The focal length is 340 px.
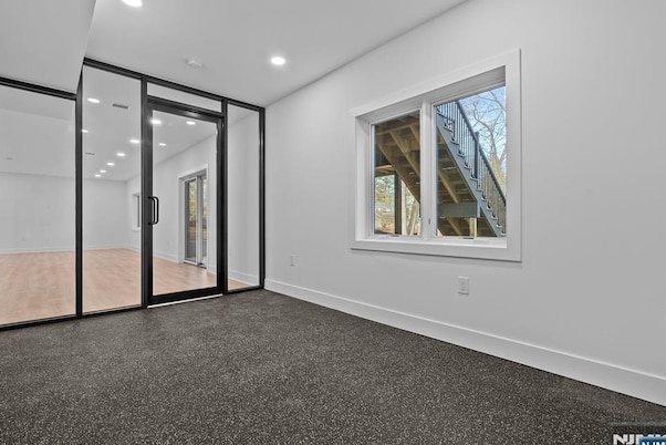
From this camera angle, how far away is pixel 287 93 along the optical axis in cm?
427

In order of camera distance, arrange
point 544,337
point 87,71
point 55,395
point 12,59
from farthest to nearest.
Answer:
point 87,71, point 12,59, point 544,337, point 55,395

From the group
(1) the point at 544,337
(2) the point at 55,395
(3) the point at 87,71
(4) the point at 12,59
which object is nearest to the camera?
(2) the point at 55,395

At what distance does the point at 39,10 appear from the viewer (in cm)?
201

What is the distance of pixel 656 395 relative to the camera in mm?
1790

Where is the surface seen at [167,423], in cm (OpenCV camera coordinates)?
(-76, 92, 156)

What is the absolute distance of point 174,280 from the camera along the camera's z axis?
170 inches

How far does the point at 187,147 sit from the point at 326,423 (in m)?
4.04

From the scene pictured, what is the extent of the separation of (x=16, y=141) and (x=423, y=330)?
13.6ft

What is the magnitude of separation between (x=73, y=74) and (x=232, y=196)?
7.56 feet

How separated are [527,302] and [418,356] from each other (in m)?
0.80

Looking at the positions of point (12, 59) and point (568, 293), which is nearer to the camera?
point (568, 293)

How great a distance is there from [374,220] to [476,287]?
4.24ft

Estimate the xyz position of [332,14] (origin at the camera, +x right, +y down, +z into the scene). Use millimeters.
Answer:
(-7, -1642, 2690)

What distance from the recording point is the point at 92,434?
147cm

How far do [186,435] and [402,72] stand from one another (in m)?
3.00

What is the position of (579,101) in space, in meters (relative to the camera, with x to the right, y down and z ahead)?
(1.45, -0.71, 2.04)

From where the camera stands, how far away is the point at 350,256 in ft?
11.6

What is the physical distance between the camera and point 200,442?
56.4 inches

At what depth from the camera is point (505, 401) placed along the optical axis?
1792mm

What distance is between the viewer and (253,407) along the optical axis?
5.57 ft

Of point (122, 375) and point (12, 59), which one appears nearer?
point (122, 375)
